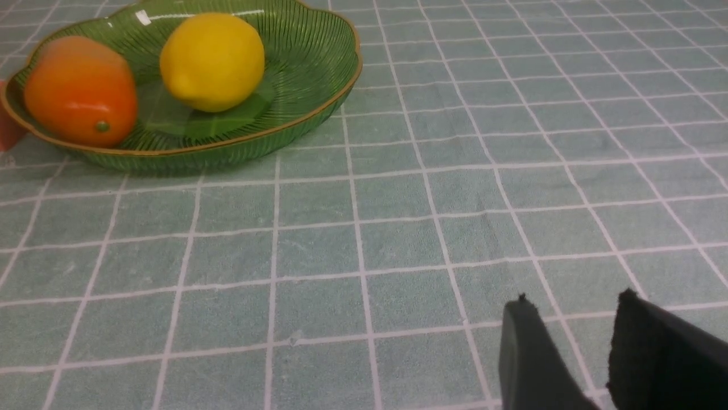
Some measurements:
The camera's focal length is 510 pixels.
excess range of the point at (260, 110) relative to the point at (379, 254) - 11.3 cm
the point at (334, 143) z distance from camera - 37.0 cm
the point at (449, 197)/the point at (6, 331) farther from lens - The point at (449, 197)
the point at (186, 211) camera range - 31.8 cm
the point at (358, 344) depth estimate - 24.8 cm
